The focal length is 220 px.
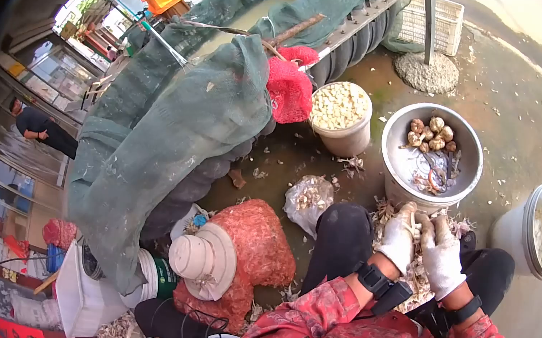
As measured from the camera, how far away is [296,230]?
0.972m

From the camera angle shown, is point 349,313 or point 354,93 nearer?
point 349,313

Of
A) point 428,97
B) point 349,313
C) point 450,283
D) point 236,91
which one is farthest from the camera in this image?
point 428,97

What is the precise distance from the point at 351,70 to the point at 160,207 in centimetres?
133.7

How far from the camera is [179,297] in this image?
798 mm

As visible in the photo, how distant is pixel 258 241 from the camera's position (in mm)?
795

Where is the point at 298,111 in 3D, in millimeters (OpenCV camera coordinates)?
(81, -176, 660)

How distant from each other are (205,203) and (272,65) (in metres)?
0.887

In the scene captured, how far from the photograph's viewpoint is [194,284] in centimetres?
72.5

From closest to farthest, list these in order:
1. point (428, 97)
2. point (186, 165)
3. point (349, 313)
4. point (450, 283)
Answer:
point (450, 283), point (349, 313), point (186, 165), point (428, 97)

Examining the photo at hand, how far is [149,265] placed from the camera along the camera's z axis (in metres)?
0.820

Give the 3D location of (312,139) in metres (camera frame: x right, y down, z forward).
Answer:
(0.216, -0.157, 1.158)

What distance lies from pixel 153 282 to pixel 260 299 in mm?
505

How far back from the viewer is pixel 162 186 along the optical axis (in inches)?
24.43

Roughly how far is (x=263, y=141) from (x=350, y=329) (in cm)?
111.2

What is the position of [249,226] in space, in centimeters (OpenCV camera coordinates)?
(-8.6, 21.7, 82.8)

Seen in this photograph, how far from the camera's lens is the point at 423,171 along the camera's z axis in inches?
23.02

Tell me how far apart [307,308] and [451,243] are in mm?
248

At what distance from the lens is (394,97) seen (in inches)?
43.09

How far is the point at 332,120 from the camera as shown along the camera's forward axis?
84.3 centimetres

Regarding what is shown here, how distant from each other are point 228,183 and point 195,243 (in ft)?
1.756

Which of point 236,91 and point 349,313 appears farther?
point 236,91

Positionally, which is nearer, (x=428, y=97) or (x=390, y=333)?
(x=390, y=333)
